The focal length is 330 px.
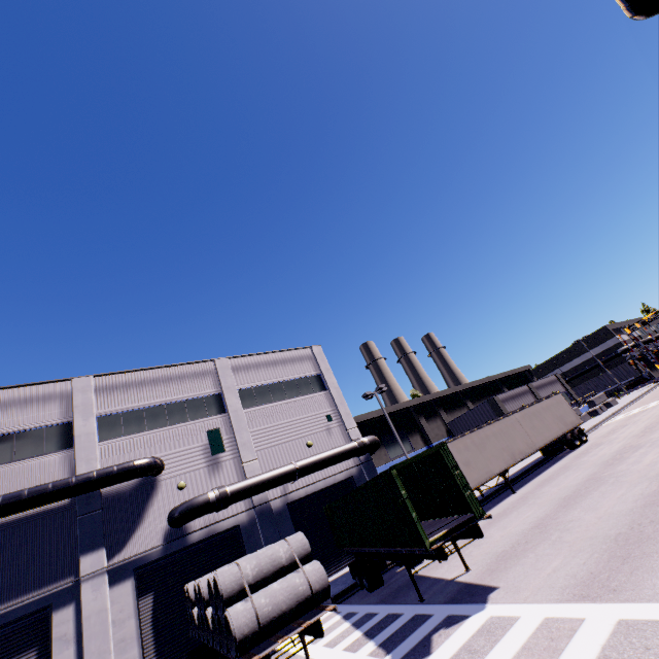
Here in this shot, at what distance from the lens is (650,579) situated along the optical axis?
19.8ft

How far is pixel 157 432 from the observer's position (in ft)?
63.2

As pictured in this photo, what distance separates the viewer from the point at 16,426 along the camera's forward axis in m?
16.8

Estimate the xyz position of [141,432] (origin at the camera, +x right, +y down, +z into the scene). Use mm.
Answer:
(-10782, 5938, 18906)

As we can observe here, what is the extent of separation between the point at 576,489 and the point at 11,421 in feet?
88.2

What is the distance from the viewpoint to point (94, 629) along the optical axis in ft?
45.0

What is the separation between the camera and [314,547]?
19.4 metres

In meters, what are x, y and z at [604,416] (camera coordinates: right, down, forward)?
(28.42, 8.98, 34.00)

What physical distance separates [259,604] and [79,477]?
44.1ft

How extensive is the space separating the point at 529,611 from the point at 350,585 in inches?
402

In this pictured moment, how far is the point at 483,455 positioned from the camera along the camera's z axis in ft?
64.2

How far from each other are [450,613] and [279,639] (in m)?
4.40

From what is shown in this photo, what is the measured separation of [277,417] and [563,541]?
1702 cm

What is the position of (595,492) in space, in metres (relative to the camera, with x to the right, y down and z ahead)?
(9.99, 6.13, 12.37)

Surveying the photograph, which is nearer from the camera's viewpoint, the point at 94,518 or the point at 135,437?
the point at 94,518

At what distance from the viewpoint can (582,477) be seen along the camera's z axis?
15523 millimetres

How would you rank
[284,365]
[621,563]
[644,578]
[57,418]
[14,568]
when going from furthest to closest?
[284,365] > [57,418] > [14,568] > [621,563] > [644,578]

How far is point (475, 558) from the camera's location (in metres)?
11.5

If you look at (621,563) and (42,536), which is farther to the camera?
(42,536)

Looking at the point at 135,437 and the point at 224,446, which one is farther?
the point at 224,446

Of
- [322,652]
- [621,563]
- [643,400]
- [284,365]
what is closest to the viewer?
[621,563]

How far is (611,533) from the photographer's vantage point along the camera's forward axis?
28.0 ft

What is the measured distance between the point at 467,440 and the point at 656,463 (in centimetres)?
857
